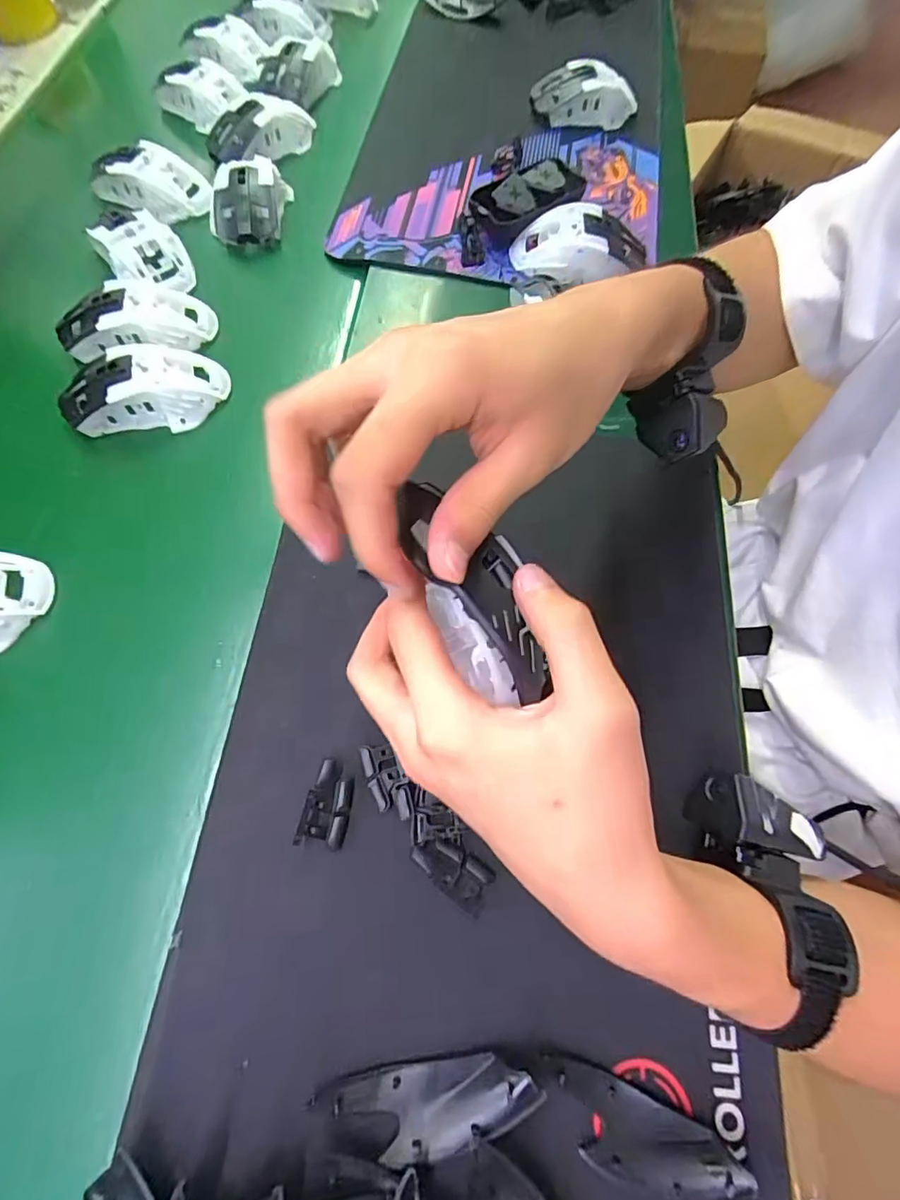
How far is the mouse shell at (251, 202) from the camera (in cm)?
47.0
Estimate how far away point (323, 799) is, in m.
0.27
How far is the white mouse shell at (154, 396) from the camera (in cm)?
38.3
